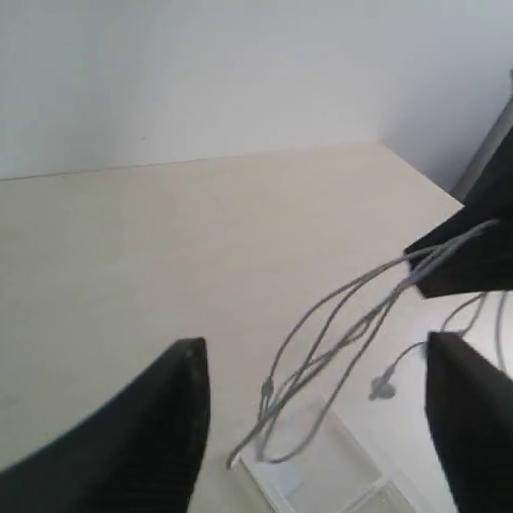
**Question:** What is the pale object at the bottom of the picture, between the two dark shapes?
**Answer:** It is a white, open tray or box with compartments.

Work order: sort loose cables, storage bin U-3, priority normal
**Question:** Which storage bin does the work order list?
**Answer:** Bin U-3

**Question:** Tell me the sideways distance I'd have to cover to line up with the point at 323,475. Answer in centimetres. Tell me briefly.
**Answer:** 0.9 centimetres to the right, more or less.

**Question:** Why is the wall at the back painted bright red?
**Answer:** It isn't red; it's pale grey-white.

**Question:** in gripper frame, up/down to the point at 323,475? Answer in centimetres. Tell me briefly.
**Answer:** Around 27.5 centimetres down, I think.

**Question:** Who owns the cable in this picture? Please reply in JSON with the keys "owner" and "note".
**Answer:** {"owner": null, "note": "The photo can't show who owns the cable."}

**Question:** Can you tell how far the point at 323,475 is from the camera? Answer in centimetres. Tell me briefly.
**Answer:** Looks like 44.5 centimetres.

